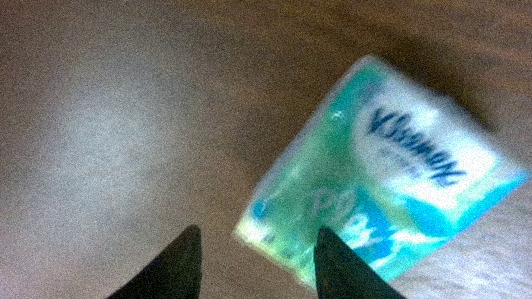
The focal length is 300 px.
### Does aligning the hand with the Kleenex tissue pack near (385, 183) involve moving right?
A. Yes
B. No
A

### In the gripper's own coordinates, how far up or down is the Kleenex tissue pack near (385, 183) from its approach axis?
1.3 centimeters up

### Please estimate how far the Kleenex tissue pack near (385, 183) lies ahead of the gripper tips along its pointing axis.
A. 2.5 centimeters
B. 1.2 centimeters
B

